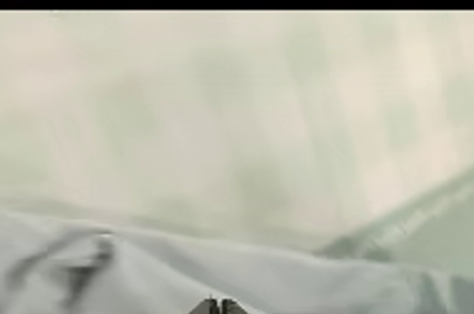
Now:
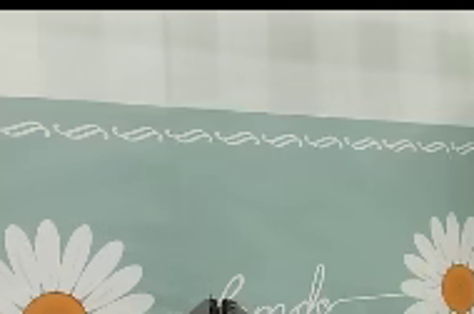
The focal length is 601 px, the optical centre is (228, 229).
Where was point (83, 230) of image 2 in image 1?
out of view
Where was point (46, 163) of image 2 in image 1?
out of view
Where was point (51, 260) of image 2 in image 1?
out of view
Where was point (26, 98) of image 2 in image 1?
out of view
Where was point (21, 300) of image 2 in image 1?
out of view
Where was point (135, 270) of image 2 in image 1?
out of view
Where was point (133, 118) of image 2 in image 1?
out of view
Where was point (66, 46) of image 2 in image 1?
out of view
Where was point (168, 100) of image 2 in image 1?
out of view
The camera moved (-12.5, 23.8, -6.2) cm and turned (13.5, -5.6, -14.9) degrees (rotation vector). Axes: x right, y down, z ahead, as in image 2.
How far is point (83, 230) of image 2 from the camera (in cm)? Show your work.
Match in image 1: out of view, so can't triangulate
Depth by eye ≈ 35.5 cm
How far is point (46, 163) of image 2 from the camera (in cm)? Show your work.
Match in image 1: out of view, so can't triangulate
Depth by eye ≈ 35.1 cm
